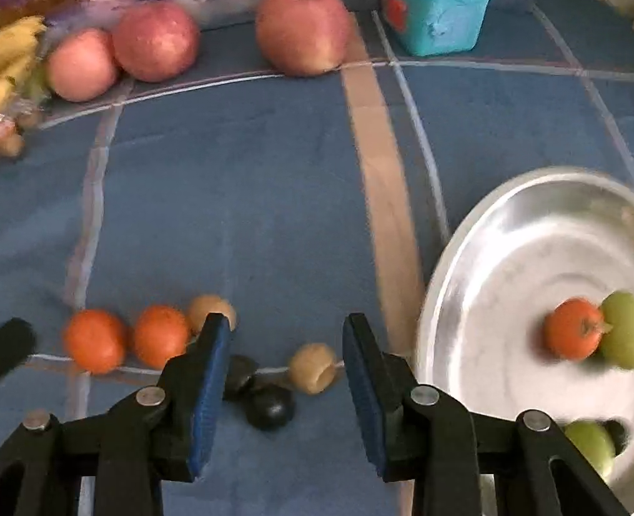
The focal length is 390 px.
Of the teal box located at (438, 6) and the orange fruit located at (574, 329), nearest the camera position is the orange fruit.
Depth comparison of pixel (450, 106) and pixel (436, 226): the farther is pixel (450, 106).
In this image, pixel (156, 211) is behind pixel (390, 401) by roughly 153 millimetres.
Checking pixel (231, 60) against the steel bowl located at (473, 272), the one with less depth is the steel bowl located at (473, 272).
Pixel (212, 200) has a depth from the camera of 233 millimetres.
Pixel (415, 2) is at a depth of 230 millimetres.
